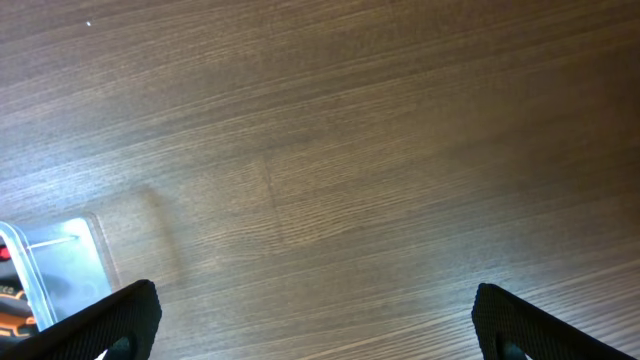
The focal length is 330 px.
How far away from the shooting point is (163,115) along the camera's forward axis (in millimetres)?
333

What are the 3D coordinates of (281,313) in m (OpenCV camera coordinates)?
(-0.038, 0.144, 0.346)

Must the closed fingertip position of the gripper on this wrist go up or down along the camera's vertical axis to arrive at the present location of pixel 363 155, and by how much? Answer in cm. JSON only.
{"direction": "up", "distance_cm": 5.9}

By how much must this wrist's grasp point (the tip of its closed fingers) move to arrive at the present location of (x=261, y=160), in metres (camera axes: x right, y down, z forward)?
(-0.057, -0.054, 0.242)

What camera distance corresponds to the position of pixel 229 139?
13.18 inches

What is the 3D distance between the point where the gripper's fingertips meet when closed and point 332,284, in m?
0.262

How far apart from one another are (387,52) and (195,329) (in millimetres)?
355

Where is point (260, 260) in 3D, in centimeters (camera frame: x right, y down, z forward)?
(-6.0, 8.6, 34.2)

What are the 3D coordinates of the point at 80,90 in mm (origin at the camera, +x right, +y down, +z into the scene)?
(-243, -91, 330)

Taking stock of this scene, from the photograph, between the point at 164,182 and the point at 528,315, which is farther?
the point at 164,182

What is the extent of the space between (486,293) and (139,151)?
1.123ft

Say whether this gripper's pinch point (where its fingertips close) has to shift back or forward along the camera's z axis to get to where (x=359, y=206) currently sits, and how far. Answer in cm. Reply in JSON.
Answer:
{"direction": "forward", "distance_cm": 24.5}

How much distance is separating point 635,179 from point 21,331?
66.7cm

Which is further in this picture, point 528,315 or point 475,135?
point 475,135

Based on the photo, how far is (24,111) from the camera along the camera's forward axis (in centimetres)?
33.1

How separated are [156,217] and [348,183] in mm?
204

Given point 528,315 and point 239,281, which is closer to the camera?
point 528,315

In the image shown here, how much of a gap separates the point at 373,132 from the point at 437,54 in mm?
104

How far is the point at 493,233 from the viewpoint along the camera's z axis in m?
0.344

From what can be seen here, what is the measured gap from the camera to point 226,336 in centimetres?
34.7

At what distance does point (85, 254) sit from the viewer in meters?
0.340

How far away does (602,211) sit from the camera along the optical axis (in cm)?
34.4

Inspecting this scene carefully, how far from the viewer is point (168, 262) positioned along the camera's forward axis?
341mm

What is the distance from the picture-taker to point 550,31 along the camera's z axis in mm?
332

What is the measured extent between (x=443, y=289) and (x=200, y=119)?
0.313 m
